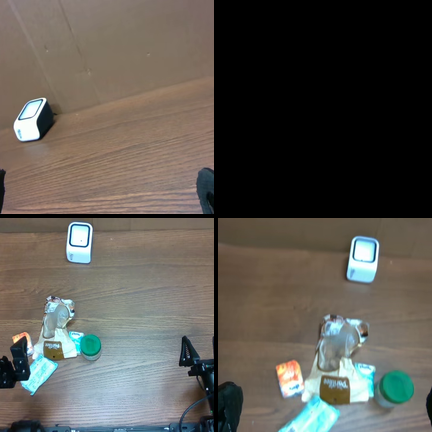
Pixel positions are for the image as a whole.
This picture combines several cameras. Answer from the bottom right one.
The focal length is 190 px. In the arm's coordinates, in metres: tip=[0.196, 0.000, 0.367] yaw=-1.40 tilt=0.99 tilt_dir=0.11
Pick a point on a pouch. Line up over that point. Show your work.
Pouch: at (336, 389)
Going straight down, the gripper lands at: (315, 428)
Error right in the image ≈ 0.040 m
Error up in the image ≈ 0.074 m
Image right, in the arm's axes = (cos(yaw), sin(yaw)) = (cos(-1.40), sin(-1.40)) = (0.170, -0.985)
Image up, in the arm's axes = (-sin(yaw), cos(yaw)) = (0.985, 0.170)
Move = error right × image right + error up × image up = 0.040 × (0.170, -0.985) + 0.074 × (0.985, 0.170) = (0.080, -0.027) m
Goal = tip + move = (0.196, 0.000) + (0.080, -0.027) = (0.276, -0.027) m
Distance to move = √(0.080² + (-0.027)²) = 0.084 m
Already lined up (within 0.02 m)? 0.084 ≥ 0.02, so no
